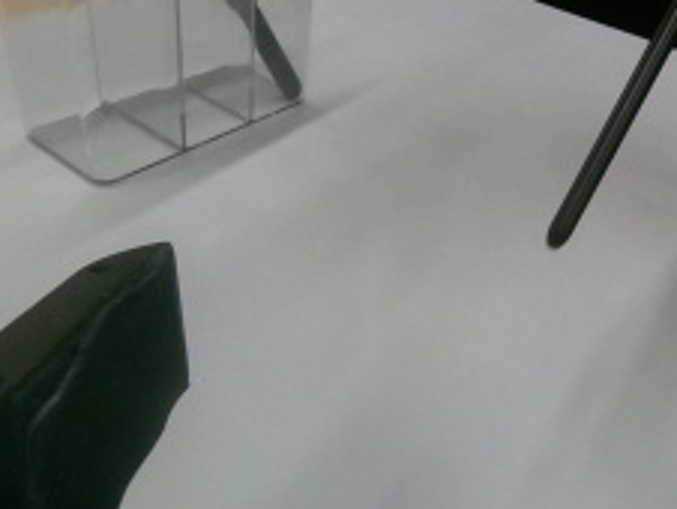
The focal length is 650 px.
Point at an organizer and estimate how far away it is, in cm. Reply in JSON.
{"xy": [154, 4], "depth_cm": 24.7}
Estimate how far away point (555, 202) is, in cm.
31.7
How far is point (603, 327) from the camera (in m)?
0.252
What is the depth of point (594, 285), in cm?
27.1
